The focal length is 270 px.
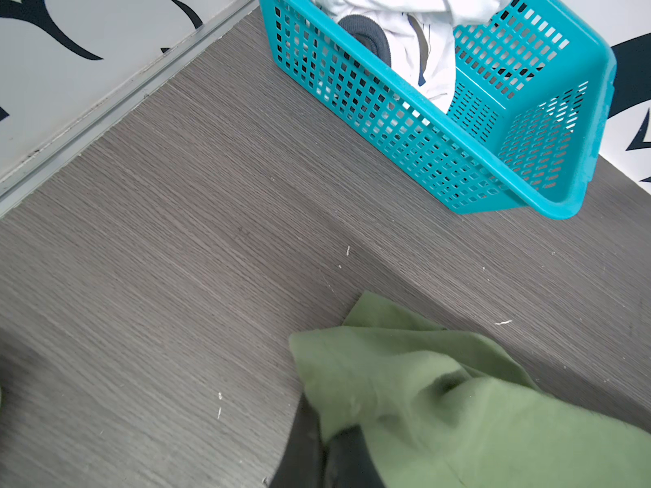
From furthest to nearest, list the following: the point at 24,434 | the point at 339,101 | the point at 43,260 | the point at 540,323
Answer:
the point at 540,323 → the point at 339,101 → the point at 43,260 → the point at 24,434

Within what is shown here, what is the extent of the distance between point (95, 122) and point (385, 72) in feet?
1.00

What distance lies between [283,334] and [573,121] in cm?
36.0

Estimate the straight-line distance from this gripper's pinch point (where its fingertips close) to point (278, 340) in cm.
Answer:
14.6

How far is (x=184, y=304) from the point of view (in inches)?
8.72

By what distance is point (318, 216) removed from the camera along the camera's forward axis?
276mm

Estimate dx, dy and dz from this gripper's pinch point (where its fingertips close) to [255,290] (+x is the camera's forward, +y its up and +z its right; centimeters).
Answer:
(14.4, 1.0, -5.9)

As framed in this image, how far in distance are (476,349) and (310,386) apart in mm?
242

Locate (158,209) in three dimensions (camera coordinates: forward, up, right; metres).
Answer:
(0.236, 0.029, -0.148)

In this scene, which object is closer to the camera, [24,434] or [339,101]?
[24,434]

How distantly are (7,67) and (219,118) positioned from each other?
0.561 ft

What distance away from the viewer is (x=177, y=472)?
0.19 metres

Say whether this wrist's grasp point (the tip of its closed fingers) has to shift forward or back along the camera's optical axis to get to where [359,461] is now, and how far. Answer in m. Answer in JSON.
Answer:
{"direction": "back", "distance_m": 0.035}

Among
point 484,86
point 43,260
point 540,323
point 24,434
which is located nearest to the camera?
point 24,434

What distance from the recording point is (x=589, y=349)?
12.86 inches

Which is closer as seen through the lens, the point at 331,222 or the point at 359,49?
the point at 359,49

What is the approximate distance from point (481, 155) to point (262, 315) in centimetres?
21.5

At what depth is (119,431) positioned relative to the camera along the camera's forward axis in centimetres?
18.9

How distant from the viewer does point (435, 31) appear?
0.876 feet

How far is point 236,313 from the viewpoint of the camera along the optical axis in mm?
231

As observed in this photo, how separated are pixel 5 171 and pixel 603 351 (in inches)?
26.16

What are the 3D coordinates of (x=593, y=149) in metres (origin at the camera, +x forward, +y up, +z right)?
(0.260, 0.082, 0.248)

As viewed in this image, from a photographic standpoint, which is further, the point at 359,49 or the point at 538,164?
the point at 538,164

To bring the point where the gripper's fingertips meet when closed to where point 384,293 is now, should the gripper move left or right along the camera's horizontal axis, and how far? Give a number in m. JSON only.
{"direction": "right", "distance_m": 0.062}

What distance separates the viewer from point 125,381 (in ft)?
0.65

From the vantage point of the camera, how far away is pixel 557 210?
0.741ft

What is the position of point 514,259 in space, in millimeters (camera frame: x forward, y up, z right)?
(334, -17, 224)
